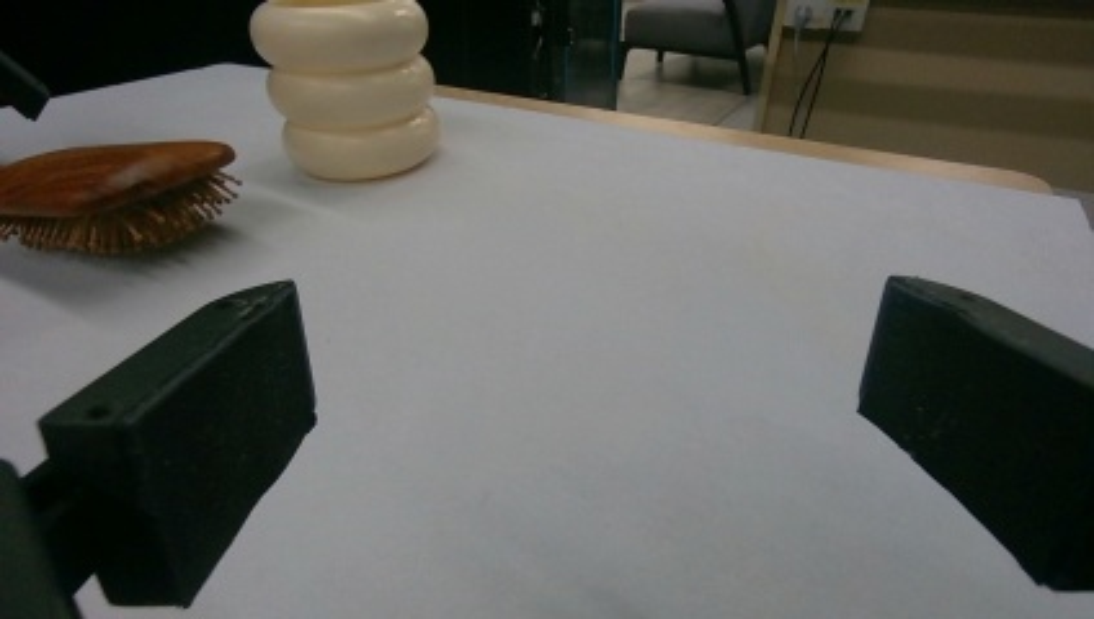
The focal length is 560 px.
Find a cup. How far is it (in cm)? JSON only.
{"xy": [344, 83], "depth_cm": 32.2}
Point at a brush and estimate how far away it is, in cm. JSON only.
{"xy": [117, 192], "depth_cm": 24.2}
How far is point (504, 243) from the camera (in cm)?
28.8
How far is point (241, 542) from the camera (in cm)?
15.1
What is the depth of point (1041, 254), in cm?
26.9
